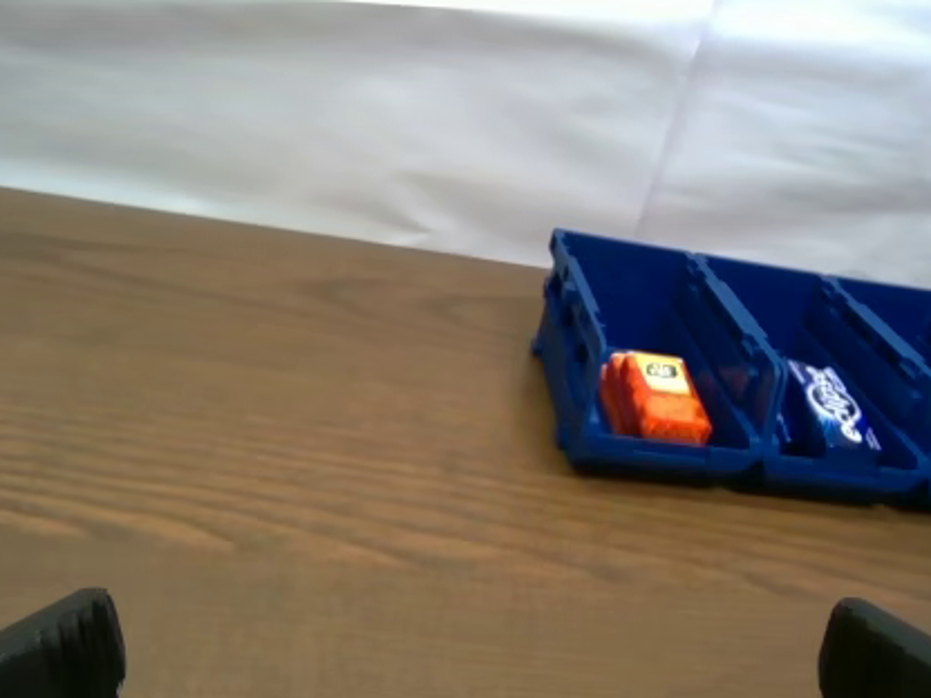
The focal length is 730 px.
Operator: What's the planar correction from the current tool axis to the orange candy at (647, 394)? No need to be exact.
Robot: right 9 cm and down 11 cm
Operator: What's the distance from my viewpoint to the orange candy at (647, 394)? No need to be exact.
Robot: approximately 39 cm
